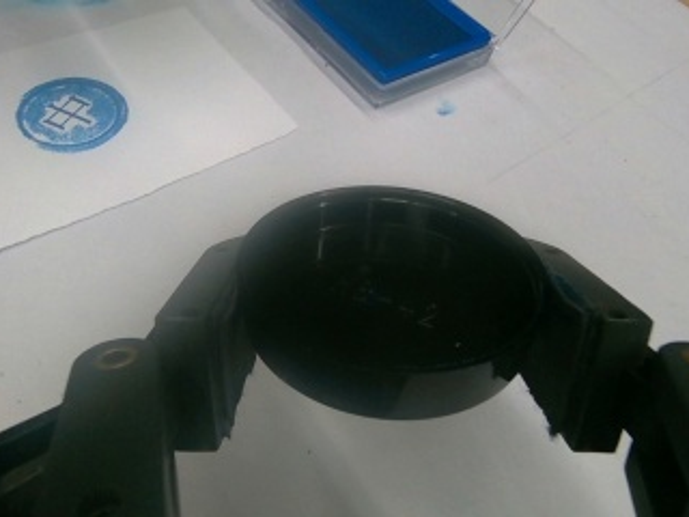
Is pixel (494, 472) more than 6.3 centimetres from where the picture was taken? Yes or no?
Yes.
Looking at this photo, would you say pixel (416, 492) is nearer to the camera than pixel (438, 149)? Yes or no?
Yes.
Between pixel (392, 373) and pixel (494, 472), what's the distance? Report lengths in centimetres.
10.3
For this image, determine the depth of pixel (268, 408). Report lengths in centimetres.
14.8
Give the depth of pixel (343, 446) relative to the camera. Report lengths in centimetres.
14.6
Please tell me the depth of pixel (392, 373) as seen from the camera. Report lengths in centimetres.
7.1
